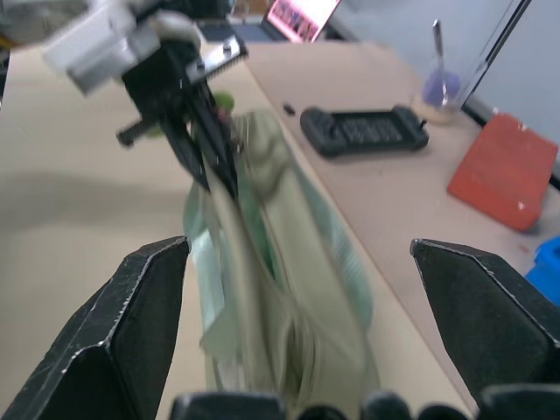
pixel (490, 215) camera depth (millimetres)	483
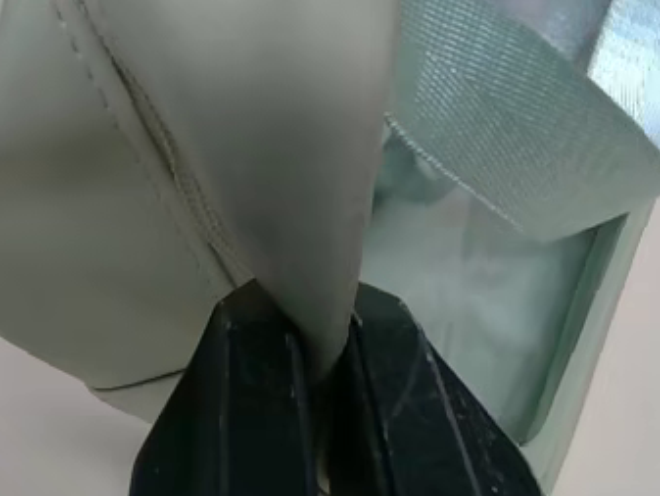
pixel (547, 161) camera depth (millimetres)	132
